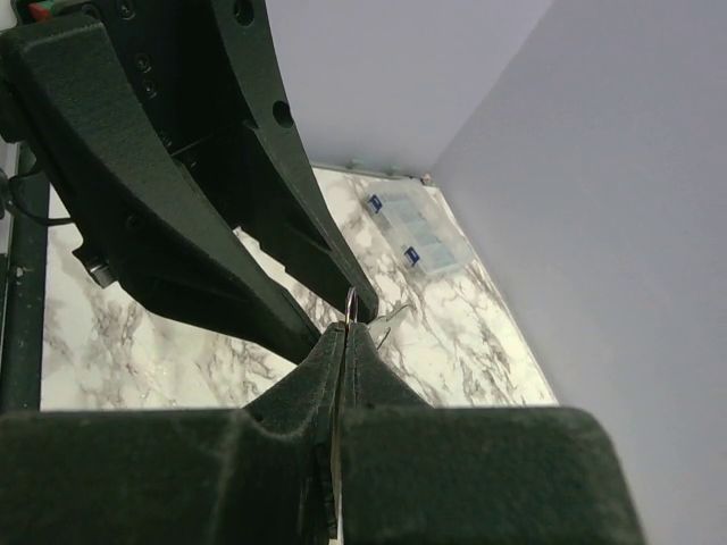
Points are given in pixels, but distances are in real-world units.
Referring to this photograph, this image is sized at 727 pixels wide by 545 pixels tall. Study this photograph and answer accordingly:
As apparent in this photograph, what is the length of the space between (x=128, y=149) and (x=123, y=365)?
411mm

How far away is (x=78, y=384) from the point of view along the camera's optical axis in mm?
432

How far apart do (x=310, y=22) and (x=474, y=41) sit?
11.84 inches

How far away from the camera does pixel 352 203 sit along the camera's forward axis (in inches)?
31.83

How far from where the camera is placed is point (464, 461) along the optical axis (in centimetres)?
3.0

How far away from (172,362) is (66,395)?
0.10 meters

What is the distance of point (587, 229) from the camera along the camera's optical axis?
0.71 m

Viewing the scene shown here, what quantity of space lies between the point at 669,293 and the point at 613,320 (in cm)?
9.0

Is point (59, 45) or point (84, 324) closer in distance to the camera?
point (59, 45)

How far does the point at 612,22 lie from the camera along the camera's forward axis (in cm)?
68.0

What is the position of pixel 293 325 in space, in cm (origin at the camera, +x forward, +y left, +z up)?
(14.8, 2.4, -1.6)

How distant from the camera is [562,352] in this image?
752mm

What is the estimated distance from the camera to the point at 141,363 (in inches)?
18.52

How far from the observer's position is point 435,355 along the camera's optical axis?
2.223 feet

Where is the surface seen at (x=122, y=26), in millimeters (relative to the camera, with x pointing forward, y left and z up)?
(126, 70, 72)

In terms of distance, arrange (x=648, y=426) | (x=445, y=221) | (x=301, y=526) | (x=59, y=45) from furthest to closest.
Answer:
(x=445, y=221), (x=648, y=426), (x=59, y=45), (x=301, y=526)

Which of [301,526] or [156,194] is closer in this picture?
[301,526]

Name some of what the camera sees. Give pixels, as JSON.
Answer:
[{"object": "keyring", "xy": [350, 303]}, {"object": "clear plastic compartment box", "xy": [417, 234]}]
